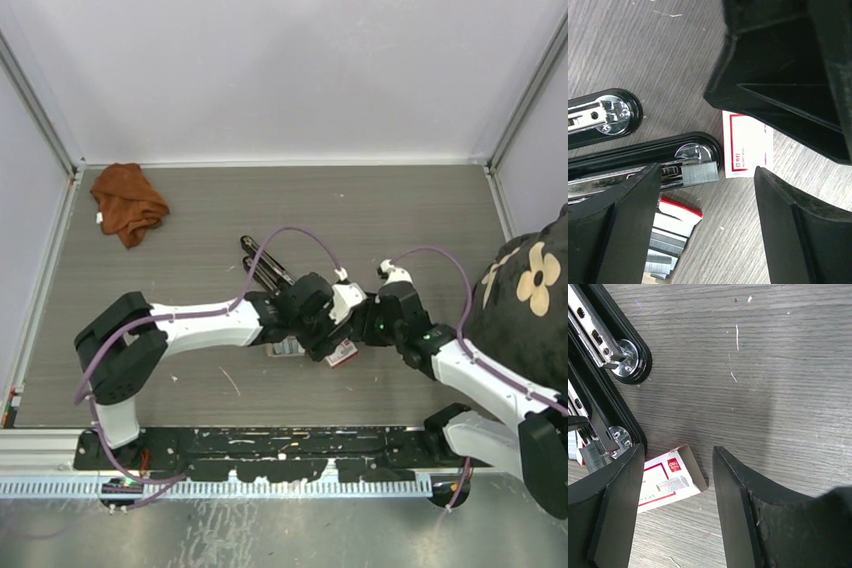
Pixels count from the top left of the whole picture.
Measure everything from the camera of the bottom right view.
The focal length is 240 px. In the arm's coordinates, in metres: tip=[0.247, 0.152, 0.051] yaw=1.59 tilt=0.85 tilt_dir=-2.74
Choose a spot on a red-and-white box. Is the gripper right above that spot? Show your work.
Red-and-white box: pixel (669, 481)
Spot straight below the gripper: (699, 440)
Error right in the picture ~ -0.018 m
Error up in the picture ~ -0.030 m
Picture right, in the arm's axes = (cos(yaw), sin(yaw)) = (cos(1.59), sin(1.59)) = (-0.019, 1.000)
Picture up, in the arm's axes = (-sin(yaw), cos(yaw)) = (-1.000, -0.019)
Move = error right * picture right + error up * picture up = -0.018 * (-0.019, 1.000) + (-0.030) * (-1.000, -0.019) = (0.030, -0.017) m
New position = tip + move = (0.247, 0.152) + (0.030, -0.017) = (0.277, 0.135) m
Length of the move = sqrt(0.030**2 + (-0.017)**2) = 0.034 m
Lined up (within 0.02 m)? 0.034 >= 0.02, so no
